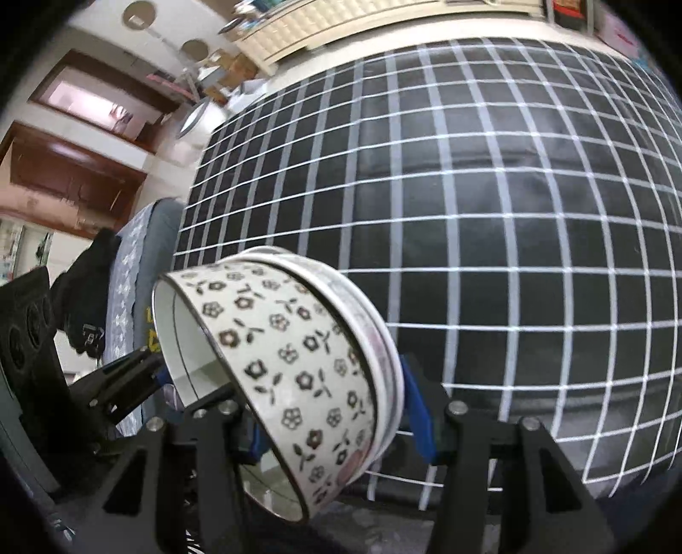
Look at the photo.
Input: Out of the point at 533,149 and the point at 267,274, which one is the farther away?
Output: the point at 533,149
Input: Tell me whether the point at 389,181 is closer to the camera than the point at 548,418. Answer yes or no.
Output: no
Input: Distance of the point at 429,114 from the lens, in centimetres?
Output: 22.6 cm
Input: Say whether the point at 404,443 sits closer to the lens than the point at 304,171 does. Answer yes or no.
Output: yes
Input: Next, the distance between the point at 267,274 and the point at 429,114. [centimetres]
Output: 26.4 cm
